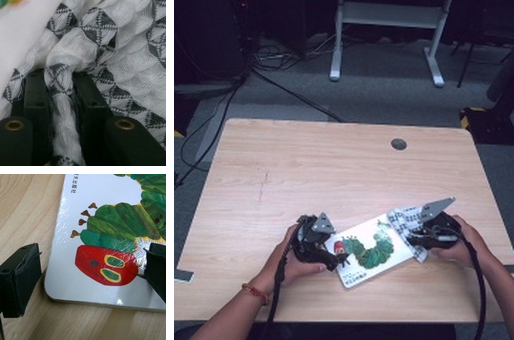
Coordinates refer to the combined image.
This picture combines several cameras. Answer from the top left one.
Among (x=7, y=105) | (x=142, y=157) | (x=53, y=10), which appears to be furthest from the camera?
(x=53, y=10)

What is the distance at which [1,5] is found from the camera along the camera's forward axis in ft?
0.37

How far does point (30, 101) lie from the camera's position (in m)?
0.07

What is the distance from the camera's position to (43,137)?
0.07 meters

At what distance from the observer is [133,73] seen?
4.24 inches

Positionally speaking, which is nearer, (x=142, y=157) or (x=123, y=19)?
(x=142, y=157)

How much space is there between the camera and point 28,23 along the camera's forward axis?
0.374 feet

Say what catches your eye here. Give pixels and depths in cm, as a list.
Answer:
- cloth (141, 44): 11.0 cm

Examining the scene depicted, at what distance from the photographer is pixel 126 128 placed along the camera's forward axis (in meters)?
0.07

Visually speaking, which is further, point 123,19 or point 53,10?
point 53,10

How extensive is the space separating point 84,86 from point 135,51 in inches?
1.39

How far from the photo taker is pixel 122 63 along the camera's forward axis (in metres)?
0.11

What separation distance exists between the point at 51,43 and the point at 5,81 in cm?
2.8

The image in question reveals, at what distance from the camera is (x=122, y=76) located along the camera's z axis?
0.349 feet

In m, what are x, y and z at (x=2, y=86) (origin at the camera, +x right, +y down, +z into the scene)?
(-0.037, 0.002, 0.102)

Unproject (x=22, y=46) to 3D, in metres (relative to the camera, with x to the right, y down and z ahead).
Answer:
(-0.028, -0.017, 0.103)

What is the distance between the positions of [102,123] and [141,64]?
0.04 meters
